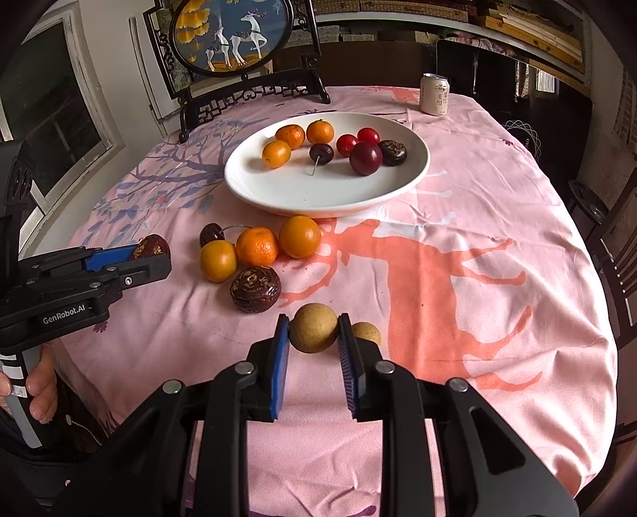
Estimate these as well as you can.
How far back from the lens is pixel (120, 363)? Give it in m. 0.163 m
How far does the camera sit from pixel (363, 413)? Give it in m. 0.066 m
Where along the depth axis is the tan longan at (313, 334), counting from the camera? Give it in m. 0.107 m
Of pixel (204, 87) and pixel (374, 101), which lies nearer to the camera? pixel (374, 101)
Tell me which of pixel (308, 261) and pixel (212, 174) is more distant from the lens. pixel (212, 174)
depth from camera for pixel (403, 333)
Give it in m. 0.164 m
